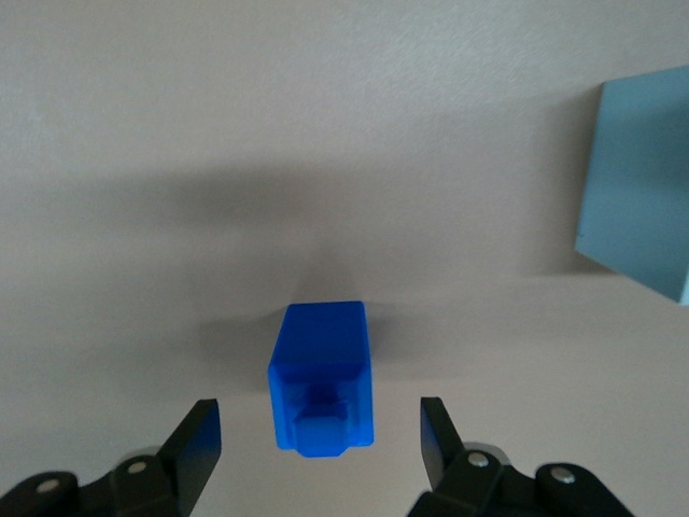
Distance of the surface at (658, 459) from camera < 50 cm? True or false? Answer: True
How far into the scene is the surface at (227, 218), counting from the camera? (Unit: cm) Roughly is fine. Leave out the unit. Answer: 23
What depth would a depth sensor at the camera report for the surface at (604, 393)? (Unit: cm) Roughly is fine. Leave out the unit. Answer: 27
